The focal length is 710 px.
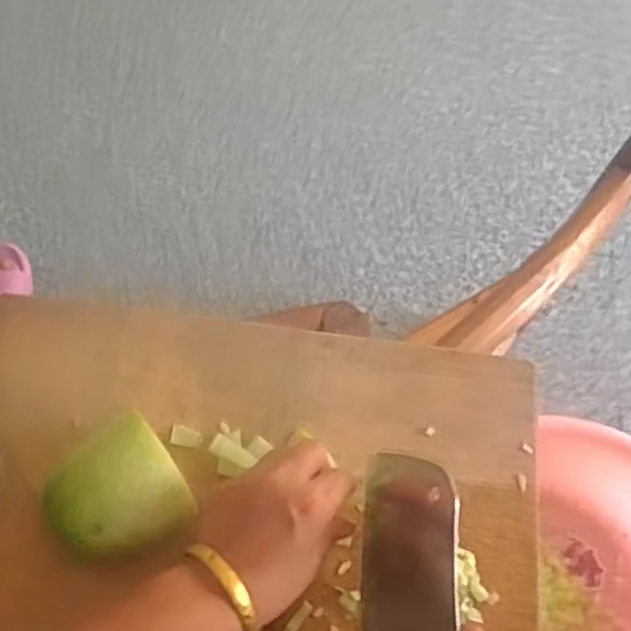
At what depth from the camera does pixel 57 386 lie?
0.477m

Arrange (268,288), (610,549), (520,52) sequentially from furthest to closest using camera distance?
(520,52), (268,288), (610,549)

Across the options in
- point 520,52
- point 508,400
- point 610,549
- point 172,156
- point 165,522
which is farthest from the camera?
point 520,52

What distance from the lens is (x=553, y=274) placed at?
621 mm

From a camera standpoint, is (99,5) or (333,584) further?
(99,5)

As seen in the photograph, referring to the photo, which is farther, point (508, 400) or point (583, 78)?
point (583, 78)

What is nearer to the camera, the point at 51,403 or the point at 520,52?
the point at 51,403

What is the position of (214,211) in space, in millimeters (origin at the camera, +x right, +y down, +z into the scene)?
(-159, -160, 1111)

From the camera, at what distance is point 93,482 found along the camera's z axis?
0.382 meters

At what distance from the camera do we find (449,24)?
139.3cm

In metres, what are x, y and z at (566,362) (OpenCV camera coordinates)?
(0.331, 0.066, 0.994)

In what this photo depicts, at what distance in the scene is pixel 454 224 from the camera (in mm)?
1124

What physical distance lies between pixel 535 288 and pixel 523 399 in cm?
12.4

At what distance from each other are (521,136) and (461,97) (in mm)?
122

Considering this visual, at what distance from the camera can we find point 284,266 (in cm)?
105.5

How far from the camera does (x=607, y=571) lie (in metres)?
0.831

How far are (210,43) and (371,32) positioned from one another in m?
0.291

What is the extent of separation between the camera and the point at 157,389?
0.491 metres

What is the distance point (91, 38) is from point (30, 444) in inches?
42.46

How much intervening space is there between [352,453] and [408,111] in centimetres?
88.3

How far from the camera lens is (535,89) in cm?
128.5

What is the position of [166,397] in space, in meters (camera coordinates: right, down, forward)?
(-0.105, 0.057, 0.489)

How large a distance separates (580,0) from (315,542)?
1.320m
